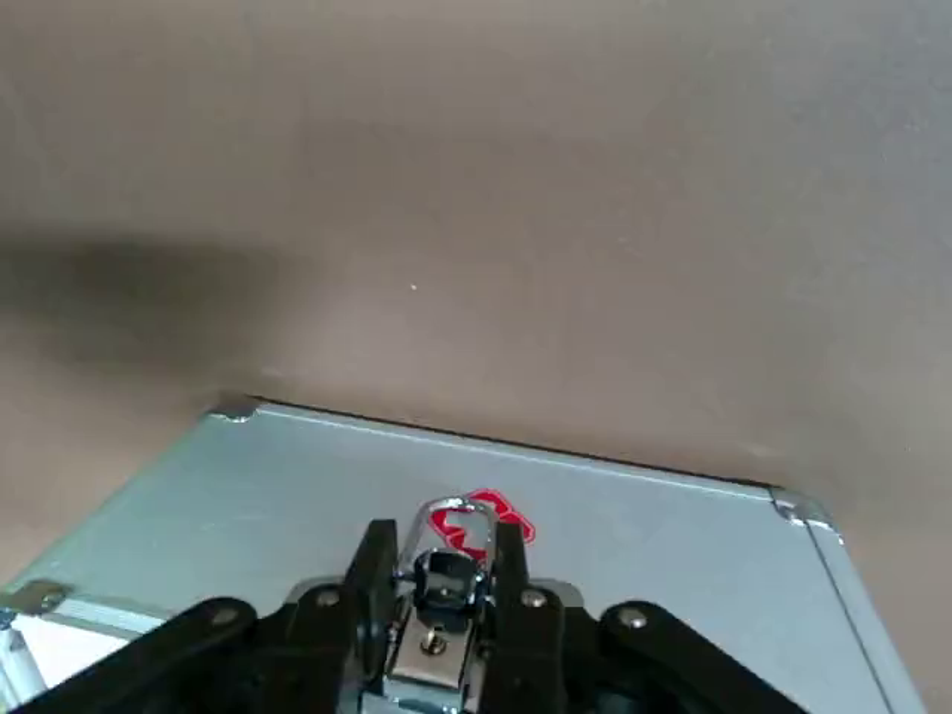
[request] Estimate how far from the lens the small metal latch at [438, 588] is. [m] Answer in a sentence.
[reply] The distance from the camera to the small metal latch at [438, 588] is 0.142 meters.
